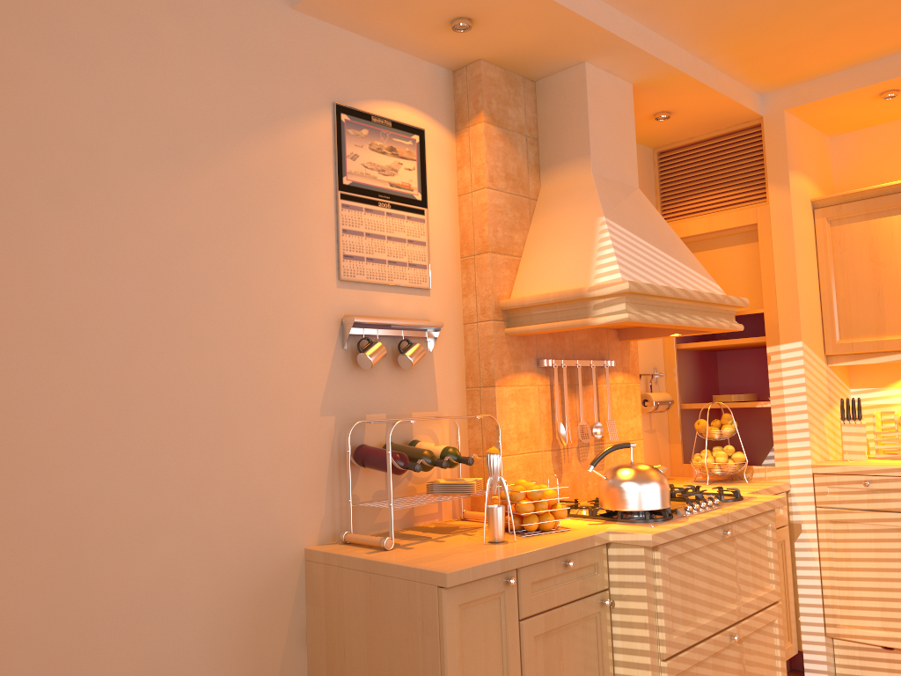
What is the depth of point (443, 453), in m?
2.58
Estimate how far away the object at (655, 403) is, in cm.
380.0
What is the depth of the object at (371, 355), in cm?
257.9
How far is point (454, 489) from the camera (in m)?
2.64
